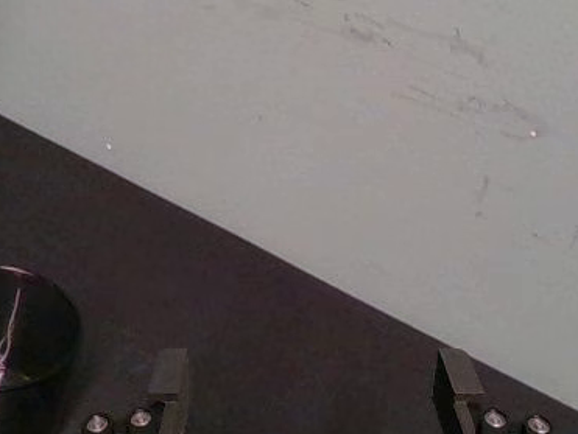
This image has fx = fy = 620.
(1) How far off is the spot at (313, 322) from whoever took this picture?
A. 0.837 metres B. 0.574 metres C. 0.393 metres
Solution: C
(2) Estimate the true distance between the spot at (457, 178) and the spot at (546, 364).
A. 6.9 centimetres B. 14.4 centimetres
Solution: B
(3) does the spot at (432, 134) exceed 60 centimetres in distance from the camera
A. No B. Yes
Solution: A
